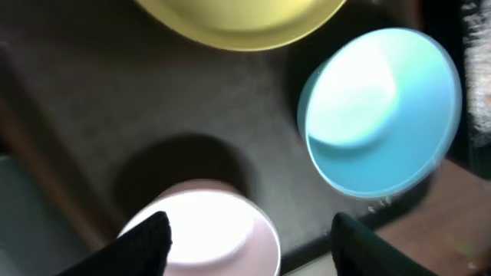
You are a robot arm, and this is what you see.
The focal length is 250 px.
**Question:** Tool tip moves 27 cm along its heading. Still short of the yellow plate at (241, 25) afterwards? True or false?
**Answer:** false

